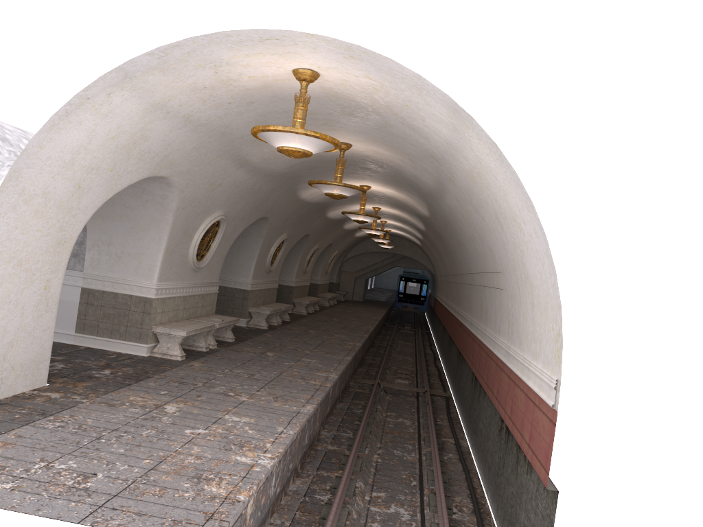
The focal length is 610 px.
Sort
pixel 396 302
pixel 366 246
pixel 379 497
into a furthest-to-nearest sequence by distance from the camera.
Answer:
1. pixel 396 302
2. pixel 366 246
3. pixel 379 497

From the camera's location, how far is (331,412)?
39.7 ft

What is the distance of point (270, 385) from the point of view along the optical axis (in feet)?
30.2

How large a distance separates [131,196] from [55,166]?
330 centimetres

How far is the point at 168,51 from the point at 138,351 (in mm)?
5852

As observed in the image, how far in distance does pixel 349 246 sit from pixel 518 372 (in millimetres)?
25341

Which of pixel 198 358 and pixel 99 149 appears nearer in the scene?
pixel 99 149

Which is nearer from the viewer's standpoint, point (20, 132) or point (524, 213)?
point (524, 213)

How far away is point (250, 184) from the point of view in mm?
11665

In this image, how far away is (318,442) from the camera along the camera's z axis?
10.1m

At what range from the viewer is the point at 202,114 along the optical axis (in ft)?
25.1

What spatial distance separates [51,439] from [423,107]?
4.83m

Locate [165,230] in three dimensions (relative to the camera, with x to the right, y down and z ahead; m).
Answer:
(-3.06, -0.55, 9.98)

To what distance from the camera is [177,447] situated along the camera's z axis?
19.2ft

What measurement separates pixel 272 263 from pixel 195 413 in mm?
11065

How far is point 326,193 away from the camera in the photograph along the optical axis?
10.2 metres

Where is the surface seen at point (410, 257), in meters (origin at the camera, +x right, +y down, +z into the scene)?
(3.33, -0.33, 34.18)

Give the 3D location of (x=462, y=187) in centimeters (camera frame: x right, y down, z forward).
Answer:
(153, -105, 840)

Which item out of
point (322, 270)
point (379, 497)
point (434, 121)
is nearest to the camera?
point (434, 121)

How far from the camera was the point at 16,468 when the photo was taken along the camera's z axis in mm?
4814

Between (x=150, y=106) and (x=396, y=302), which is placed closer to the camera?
(x=150, y=106)

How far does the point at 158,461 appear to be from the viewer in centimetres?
540

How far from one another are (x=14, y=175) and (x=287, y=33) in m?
2.98
